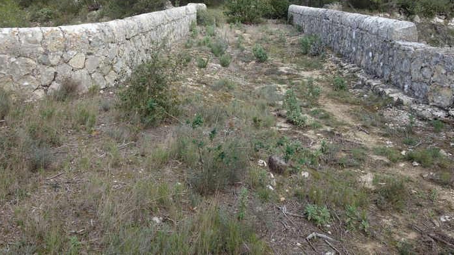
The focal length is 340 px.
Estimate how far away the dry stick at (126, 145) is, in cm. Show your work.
Endpoints: (118, 148), (134, 141)
Actual span ≈ 18.9 cm
Span in the image = √((134 − 118)² + (148 − 141)²) = 17 px
Depth = focal length × actual span ÷ span in the image = 340 × 18.9 ÷ 17 = 378.0 cm
